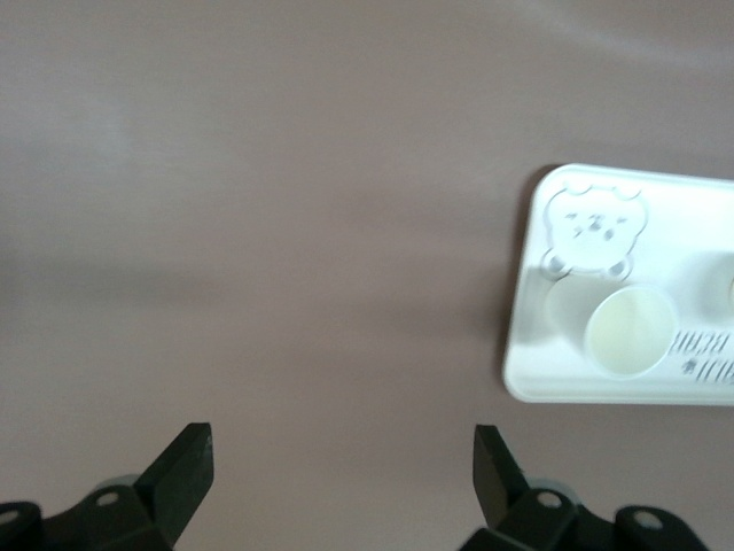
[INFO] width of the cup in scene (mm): 96
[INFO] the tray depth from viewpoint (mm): 435
